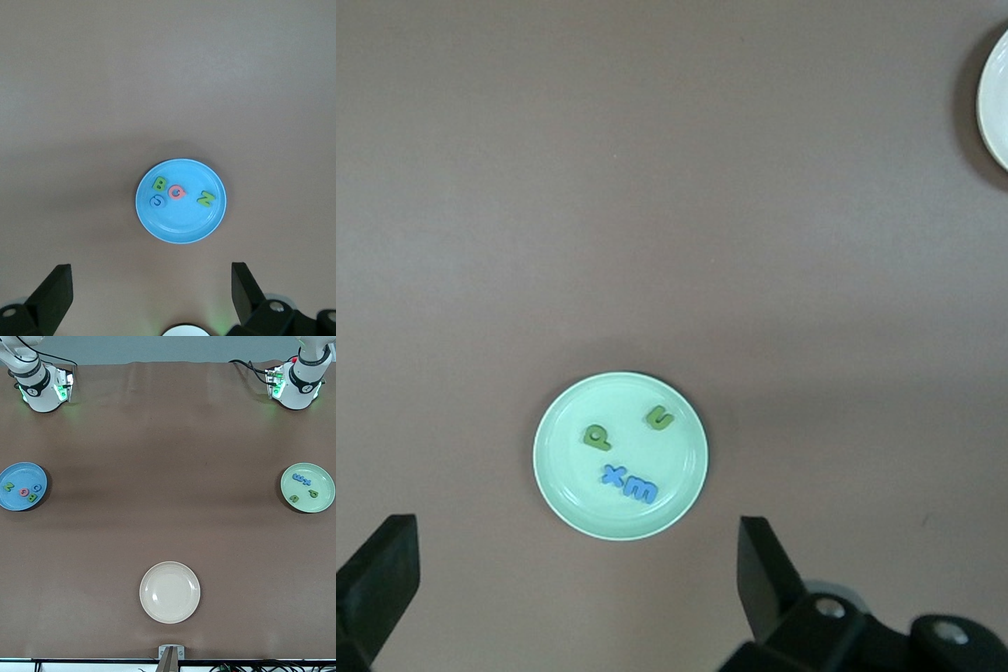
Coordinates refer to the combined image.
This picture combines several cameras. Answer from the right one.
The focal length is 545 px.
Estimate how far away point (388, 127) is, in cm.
60.4
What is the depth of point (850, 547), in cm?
65.8
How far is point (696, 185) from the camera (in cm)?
61.1
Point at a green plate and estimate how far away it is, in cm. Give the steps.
Position in the image: (574, 483)
Opposite edges: (532, 456), (709, 456)
Span in the image = 709 - 532 = 177 px
True span ~ 20.2 cm
Distance from the camera = focal length * true span / span in the image = 545 * 20.2 / 177 = 62.2 cm
